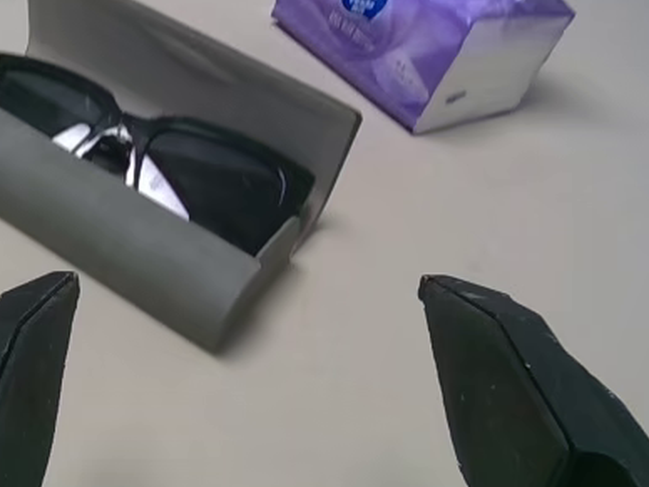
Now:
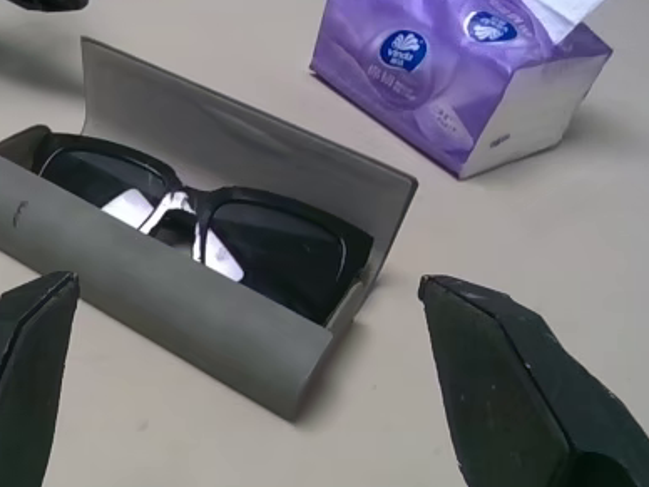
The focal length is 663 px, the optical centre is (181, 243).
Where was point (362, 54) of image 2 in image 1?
[324, 0]
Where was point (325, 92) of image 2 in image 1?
[285, 41]
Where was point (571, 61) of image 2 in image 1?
[532, 19]
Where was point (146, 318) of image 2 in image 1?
[69, 241]
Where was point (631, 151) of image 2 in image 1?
[587, 121]
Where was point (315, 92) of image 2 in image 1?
[275, 40]
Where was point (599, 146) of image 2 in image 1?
[556, 114]
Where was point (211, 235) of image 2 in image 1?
[147, 162]
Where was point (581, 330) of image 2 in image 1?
[519, 285]
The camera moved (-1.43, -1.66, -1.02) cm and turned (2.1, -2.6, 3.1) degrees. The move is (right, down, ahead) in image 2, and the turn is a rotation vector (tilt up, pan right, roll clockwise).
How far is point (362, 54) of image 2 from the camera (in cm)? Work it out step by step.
In image 1: (324, 0)
Lens distortion: small
Without the rotation = (324, 0) rotated by (-2.1, 2.6, -3.1) degrees = (341, 17)
Disparity in y = 17 - 54 = -37 px
Pixels from centre = 17 - 243 = -226 px
Depth = (focal length * move down - pixels from centre * move ahead) / disparity = (663 * (-1.66) - (-226) * (-1.02)) / (-37) = (-1100.58 - 230.52) / (-37) = -1331.1 / (-37) = 36.0 cm
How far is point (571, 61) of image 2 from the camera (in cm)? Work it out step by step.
In image 1: (532, 19)
Lens distortion: small
Without the rotation = (532, 19) rotated by (-2.1, 2.6, -3.1) degrees = (555, 21)
Disparity in y = 21 - 61 = -40 px
Pixels from centre = 21 - 243 = -222 px
Depth = (focal length * move down - pixels from centre * move ahead) / disparity = (663 * (-1.66) - (-222) * (-1.02)) / (-40) = (-1100.58 - 226.44) / (-40) = -1327.02 / (-40) = 33.2 cm
